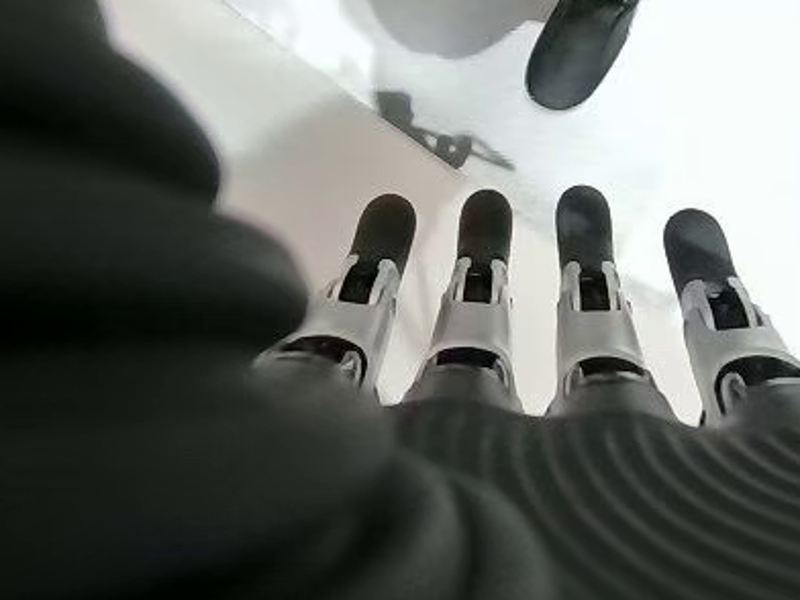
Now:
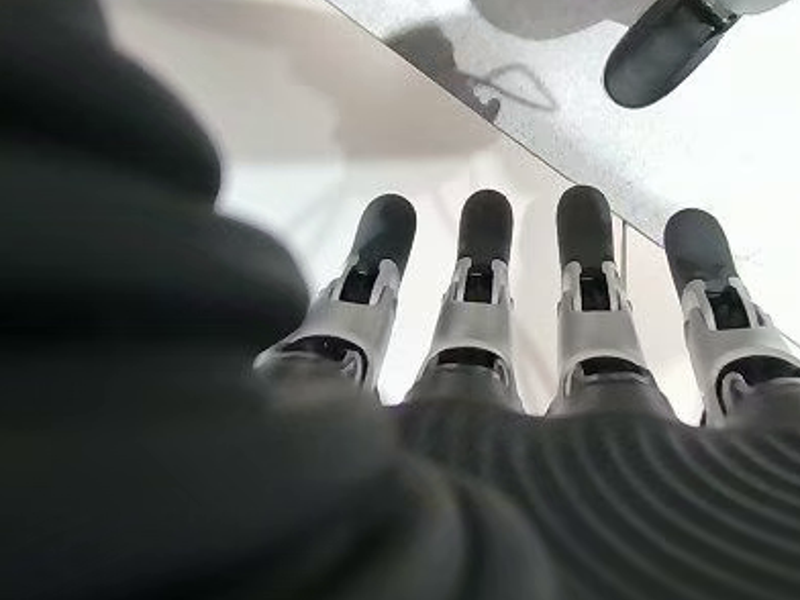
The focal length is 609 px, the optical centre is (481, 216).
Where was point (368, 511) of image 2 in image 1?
on the gripper
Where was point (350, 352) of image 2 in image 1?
on the gripper
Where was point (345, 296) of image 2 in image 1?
on the gripper
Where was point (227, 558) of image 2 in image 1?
on the gripper
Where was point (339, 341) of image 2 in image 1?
on the gripper
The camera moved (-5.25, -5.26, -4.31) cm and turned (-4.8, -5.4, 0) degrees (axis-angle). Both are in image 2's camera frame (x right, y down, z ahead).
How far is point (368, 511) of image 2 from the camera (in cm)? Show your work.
Match in image 1: it moves with the camera, so can't triangulate
Depth by eye ≈ 5.4 cm
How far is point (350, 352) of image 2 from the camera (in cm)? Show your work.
Match in image 1: it moves with the camera, so can't triangulate
Depth by eye ≈ 9.4 cm
